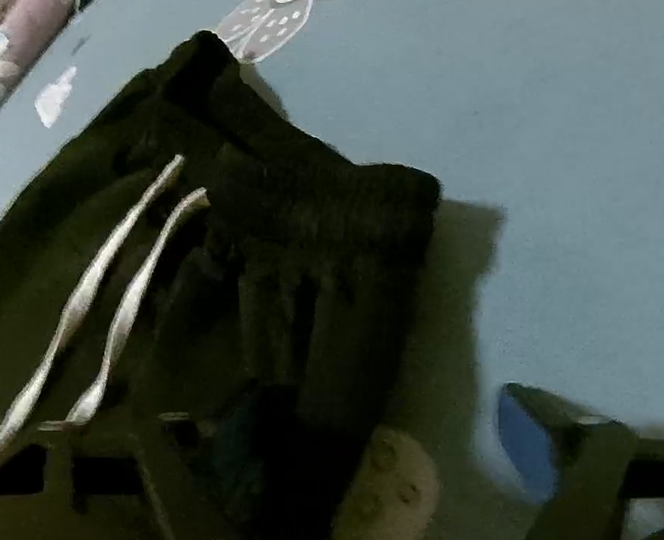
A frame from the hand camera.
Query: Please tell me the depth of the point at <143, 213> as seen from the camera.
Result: Roughly 267 millimetres from the viewpoint.
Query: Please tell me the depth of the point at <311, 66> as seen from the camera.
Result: Roughly 300 millimetres from the viewpoint.
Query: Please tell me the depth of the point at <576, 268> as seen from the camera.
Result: Roughly 165 millimetres from the viewpoint.
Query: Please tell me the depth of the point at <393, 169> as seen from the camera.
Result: Roughly 164 millimetres from the viewpoint.
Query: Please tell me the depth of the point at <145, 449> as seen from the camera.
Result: Roughly 84 millimetres from the viewpoint.
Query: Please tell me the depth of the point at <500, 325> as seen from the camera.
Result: Roughly 172 millimetres from the viewpoint.
